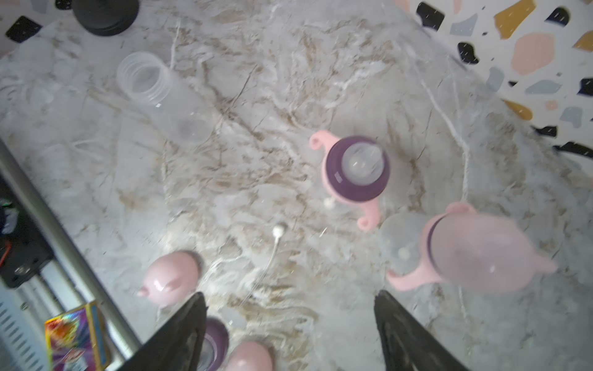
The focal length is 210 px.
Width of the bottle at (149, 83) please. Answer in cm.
5.7 cm.
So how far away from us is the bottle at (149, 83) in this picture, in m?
0.243 m.
